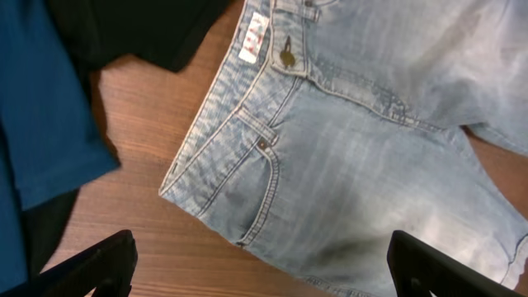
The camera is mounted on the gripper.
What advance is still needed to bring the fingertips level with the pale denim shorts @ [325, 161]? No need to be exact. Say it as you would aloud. Eight inches.
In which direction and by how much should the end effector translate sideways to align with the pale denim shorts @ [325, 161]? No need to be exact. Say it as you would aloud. Three inches to the right.
